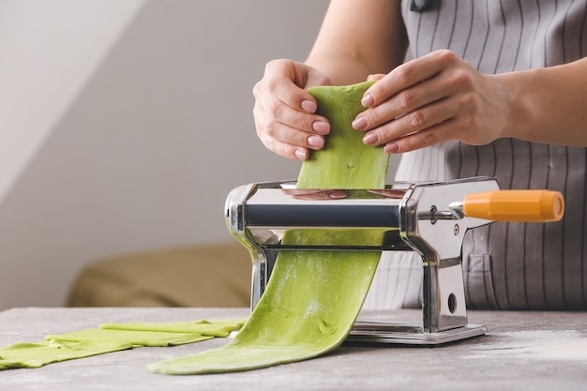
In this image, is the orange crank handle narrower than 6 cm? Yes or no?
yes
Range to the orange crank handle? I need it in centimetres.
110.1
Please report the distance between the lens and the metal pasta roller. I need it in centimetres.
117.7
What's the biggest dimension of the orange crank handle? I need it in centimetres.
8.4
